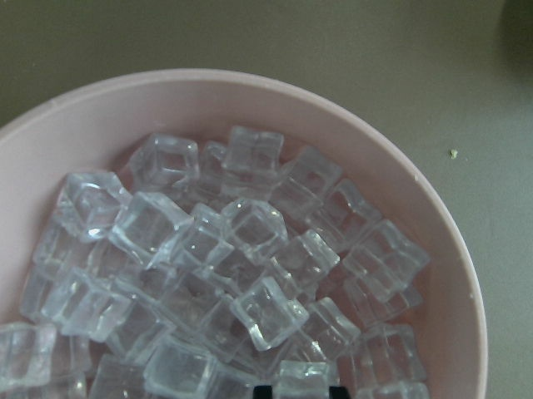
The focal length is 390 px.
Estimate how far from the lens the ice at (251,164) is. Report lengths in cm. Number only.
16.0

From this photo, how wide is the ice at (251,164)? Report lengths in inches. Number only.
0.9

